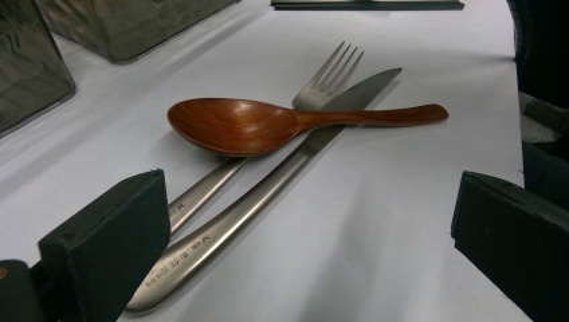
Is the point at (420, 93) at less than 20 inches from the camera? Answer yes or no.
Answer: Yes.
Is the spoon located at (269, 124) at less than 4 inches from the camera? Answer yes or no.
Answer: No.
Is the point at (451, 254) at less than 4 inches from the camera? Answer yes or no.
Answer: No.
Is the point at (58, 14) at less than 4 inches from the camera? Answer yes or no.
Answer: No.
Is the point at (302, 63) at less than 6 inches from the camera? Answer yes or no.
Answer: No.
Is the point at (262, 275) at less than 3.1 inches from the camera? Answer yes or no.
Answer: No.
